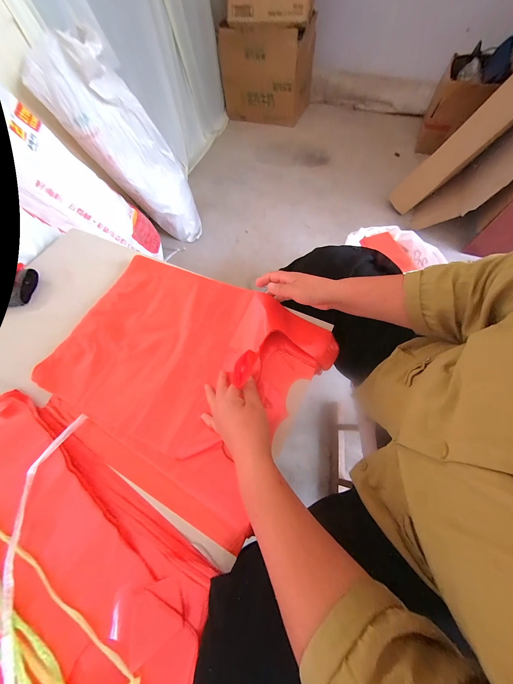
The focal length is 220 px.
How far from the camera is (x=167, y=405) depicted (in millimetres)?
409

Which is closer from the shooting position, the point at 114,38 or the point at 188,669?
the point at 188,669

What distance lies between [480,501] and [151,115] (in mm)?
1955

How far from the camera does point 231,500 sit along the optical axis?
13.36 inches

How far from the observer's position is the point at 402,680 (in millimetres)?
156

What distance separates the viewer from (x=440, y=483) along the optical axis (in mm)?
217

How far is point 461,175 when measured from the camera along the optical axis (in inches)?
36.67

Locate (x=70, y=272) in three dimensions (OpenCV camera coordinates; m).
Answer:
(-0.484, -0.181, 0.574)

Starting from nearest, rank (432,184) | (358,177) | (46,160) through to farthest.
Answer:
(46,160)
(432,184)
(358,177)

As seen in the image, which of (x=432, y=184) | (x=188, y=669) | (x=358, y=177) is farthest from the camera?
(x=358, y=177)

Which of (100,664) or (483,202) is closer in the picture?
(100,664)

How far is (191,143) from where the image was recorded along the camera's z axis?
148.8 centimetres

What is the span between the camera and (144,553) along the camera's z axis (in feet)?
1.01

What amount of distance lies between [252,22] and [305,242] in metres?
1.10

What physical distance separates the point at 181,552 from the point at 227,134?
196.3 cm

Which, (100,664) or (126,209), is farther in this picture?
(126,209)

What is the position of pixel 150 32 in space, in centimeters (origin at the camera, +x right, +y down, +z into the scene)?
(-50.5, -148.0, 105.5)

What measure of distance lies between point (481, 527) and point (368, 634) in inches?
4.88

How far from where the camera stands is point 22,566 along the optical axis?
29.2 centimetres

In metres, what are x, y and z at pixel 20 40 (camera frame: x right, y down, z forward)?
(-0.691, -0.882, 0.646)

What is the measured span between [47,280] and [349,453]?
100.4cm

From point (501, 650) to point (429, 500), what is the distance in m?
0.09

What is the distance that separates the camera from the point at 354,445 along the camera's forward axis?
2.416 ft
